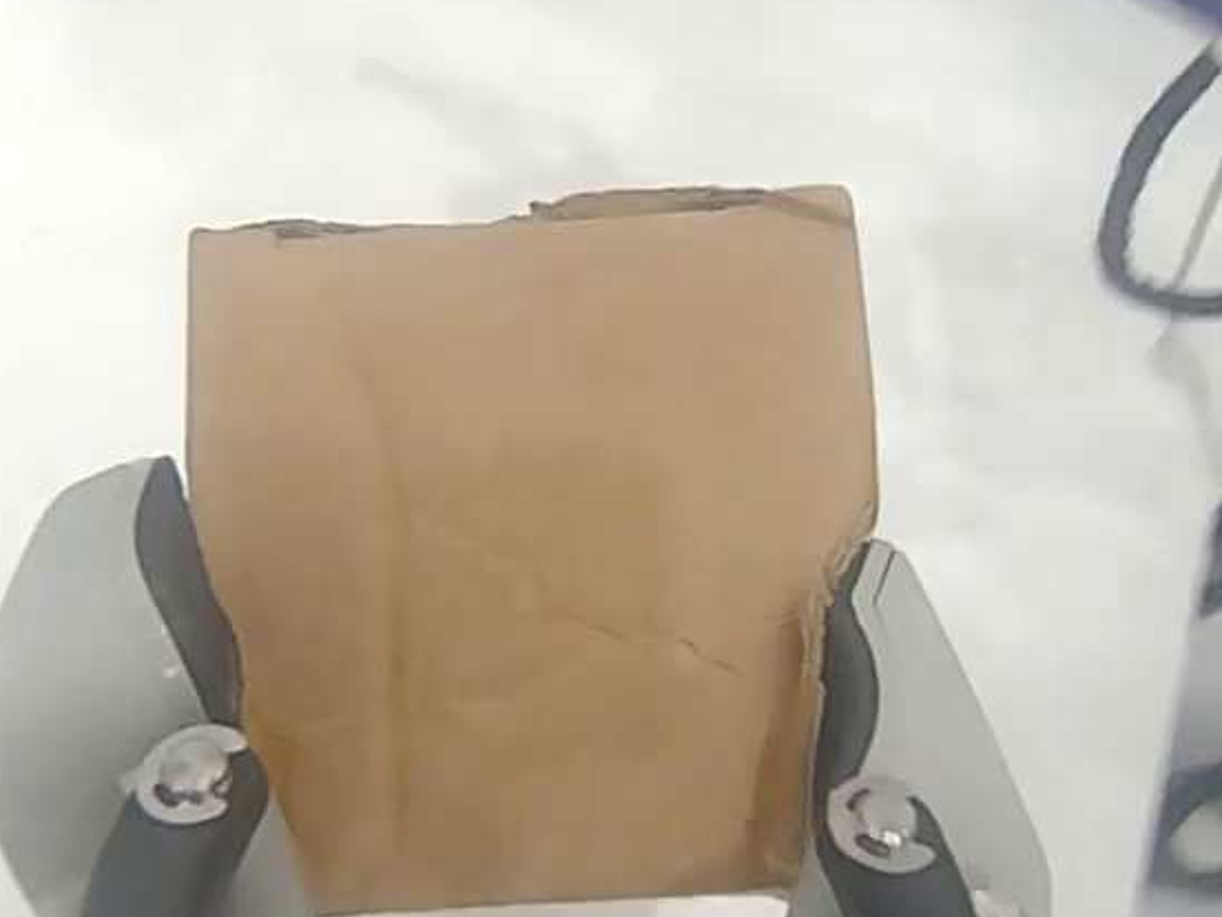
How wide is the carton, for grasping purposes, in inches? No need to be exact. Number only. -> 3
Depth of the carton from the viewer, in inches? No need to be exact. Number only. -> 5
